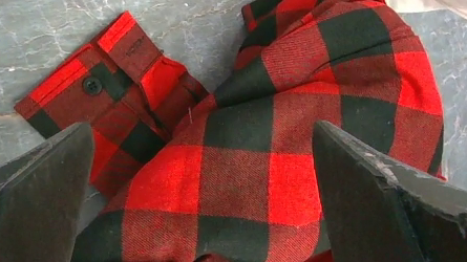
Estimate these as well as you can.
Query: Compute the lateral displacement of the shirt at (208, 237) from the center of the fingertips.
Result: right 0.3 cm
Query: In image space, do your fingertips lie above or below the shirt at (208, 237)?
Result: above
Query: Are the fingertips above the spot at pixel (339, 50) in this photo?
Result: no
